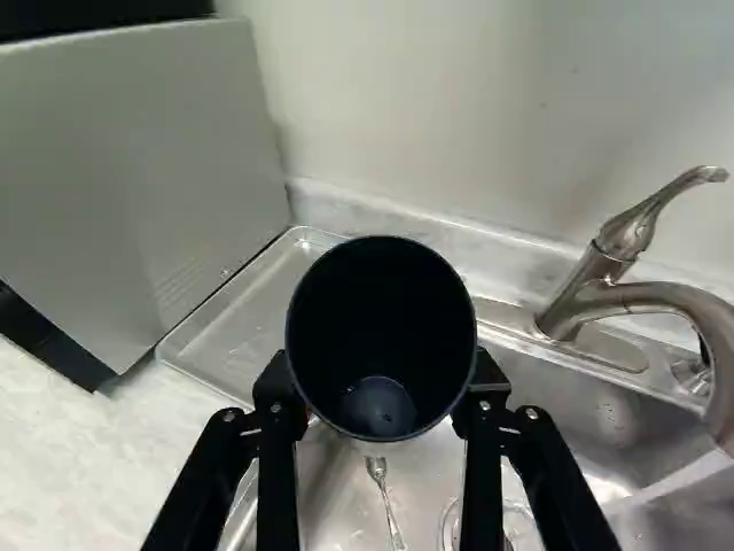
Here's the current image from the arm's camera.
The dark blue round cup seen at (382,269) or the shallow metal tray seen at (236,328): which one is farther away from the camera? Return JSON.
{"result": "shallow metal tray"}

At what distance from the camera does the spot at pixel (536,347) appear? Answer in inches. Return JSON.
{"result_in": 15.3}

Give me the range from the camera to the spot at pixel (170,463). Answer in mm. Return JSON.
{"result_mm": 277}

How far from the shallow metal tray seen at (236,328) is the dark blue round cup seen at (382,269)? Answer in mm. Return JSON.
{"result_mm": 326}

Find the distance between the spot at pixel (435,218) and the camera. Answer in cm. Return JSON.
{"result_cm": 45.4}

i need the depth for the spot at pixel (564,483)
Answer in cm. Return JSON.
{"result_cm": 9.0}

